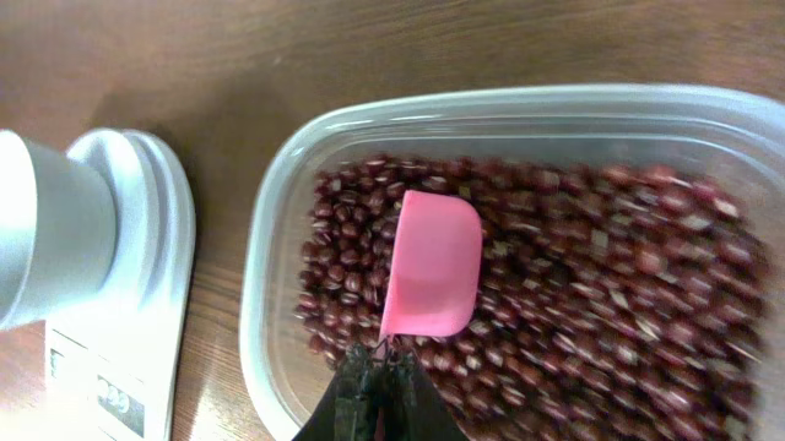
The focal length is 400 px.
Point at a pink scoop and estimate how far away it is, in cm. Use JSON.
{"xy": [437, 251], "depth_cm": 11.9}
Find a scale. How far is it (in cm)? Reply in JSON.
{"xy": [113, 338], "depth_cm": 27.3}
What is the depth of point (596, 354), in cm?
11.5
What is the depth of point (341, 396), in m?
0.068
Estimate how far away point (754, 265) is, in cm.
9.7
